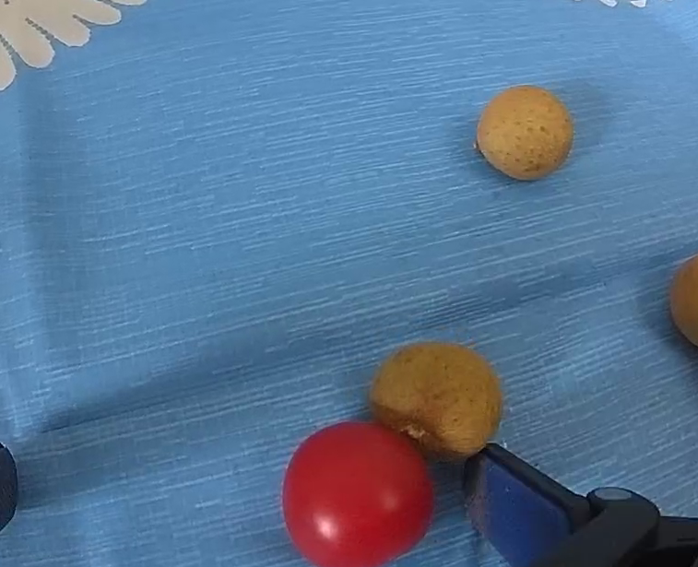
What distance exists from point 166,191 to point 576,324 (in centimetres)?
11.3

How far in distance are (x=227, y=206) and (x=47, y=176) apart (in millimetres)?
52

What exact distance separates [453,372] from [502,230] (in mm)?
55

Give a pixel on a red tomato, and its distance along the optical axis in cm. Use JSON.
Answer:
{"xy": [359, 496], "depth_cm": 12.4}

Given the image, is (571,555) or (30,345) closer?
(571,555)

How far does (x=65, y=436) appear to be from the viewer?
0.142 metres

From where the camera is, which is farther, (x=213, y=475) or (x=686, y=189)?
(x=686, y=189)

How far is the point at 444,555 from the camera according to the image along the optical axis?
139 mm

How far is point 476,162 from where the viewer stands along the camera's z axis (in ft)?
0.630

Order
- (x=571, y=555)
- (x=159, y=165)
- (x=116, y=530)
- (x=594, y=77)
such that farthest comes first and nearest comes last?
(x=594, y=77)
(x=159, y=165)
(x=116, y=530)
(x=571, y=555)

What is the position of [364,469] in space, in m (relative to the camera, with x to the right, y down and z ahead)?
(0.003, 0.035, 0.127)

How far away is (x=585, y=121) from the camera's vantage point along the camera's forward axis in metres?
0.206

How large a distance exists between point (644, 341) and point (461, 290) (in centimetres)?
5.2

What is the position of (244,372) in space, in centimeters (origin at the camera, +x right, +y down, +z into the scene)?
(-2.4, 2.1, 15.5)

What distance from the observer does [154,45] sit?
0.204 meters

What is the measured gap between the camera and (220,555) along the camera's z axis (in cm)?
13.4

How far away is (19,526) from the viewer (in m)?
0.131

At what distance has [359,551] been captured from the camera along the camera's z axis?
12.4cm
